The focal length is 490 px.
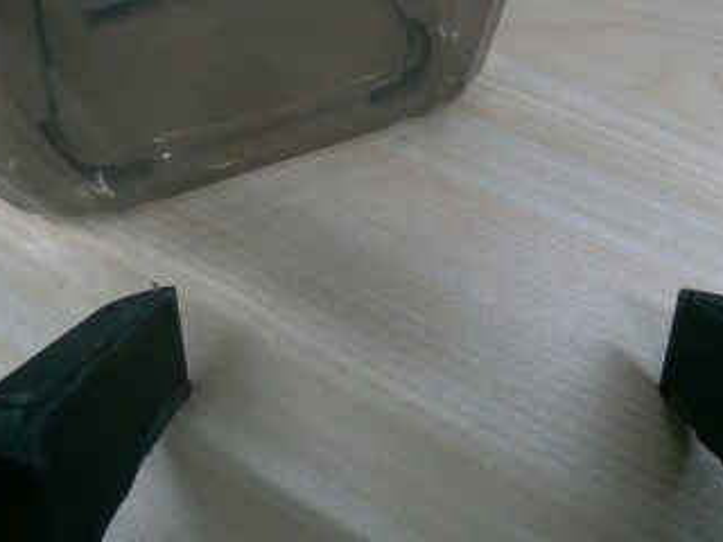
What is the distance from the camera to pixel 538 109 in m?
0.130

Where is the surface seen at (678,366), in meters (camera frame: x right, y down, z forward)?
(0.052, 0.016, 0.079)

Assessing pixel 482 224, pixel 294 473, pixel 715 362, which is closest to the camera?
pixel 715 362

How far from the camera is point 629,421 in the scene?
9.3cm

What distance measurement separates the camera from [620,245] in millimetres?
110

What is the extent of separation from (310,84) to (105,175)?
57 millimetres

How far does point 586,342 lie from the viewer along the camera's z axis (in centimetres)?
10.1

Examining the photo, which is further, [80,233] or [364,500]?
[80,233]

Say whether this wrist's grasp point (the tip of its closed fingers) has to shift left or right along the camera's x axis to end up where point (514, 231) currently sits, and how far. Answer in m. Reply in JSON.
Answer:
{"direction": "right", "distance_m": 0.023}

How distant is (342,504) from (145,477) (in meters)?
0.037

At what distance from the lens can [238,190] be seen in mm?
121

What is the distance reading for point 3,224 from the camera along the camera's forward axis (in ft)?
0.390

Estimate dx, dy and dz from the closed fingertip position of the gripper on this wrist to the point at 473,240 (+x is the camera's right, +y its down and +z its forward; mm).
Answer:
(13, -13, 0)

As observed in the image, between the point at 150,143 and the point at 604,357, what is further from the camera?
the point at 150,143

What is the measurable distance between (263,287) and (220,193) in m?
0.029

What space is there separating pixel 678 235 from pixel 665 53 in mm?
63

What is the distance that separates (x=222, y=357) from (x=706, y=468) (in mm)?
96

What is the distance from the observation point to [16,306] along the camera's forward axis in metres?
0.109

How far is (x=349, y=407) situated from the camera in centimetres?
9.7

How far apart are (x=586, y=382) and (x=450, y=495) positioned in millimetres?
35

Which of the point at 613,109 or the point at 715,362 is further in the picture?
the point at 613,109

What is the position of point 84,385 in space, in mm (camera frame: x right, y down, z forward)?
(-33, 14, 59)

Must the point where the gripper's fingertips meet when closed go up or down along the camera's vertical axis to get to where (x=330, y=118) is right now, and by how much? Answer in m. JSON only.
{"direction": "up", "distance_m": 0.046}

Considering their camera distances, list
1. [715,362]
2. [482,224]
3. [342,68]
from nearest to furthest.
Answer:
[715,362], [482,224], [342,68]

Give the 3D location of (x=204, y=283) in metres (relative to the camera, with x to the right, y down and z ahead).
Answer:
(-0.035, 0.003, 0.110)

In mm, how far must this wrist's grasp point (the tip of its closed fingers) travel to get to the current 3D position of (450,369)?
19

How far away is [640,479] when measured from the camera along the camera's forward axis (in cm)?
8.8
